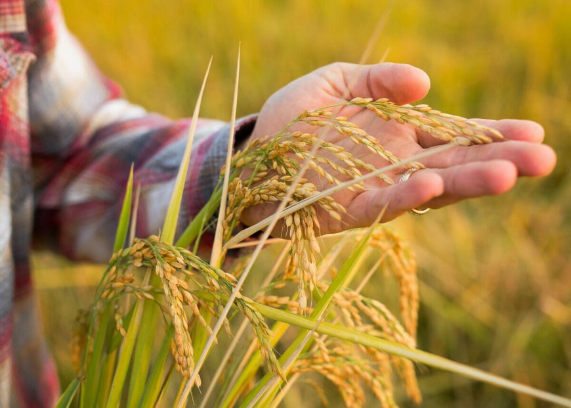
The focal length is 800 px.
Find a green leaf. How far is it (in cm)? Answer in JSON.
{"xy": [182, 173], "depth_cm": 43.6}
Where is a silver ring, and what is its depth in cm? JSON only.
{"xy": [406, 178], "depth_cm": 42.2}
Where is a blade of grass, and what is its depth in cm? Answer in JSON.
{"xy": [105, 314], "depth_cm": 41.5}
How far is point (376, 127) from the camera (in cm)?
46.6
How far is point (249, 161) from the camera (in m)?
0.431
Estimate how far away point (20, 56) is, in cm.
52.5
